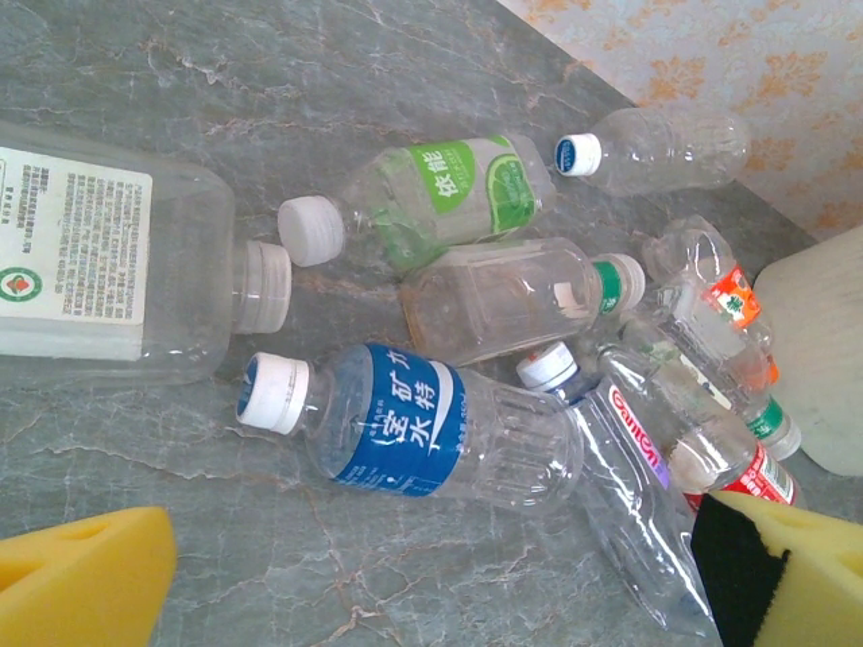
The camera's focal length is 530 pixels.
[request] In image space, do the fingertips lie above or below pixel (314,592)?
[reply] above
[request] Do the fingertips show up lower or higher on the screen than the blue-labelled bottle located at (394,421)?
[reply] lower
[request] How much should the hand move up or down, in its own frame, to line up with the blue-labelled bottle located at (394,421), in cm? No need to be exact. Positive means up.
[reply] -5
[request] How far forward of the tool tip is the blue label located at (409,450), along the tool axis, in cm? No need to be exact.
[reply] 10
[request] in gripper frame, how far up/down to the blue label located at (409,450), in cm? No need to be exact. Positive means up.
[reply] -7
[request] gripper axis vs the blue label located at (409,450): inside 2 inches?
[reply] no
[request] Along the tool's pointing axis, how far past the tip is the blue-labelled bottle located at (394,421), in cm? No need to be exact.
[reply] 10
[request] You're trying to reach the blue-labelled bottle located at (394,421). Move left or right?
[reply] left
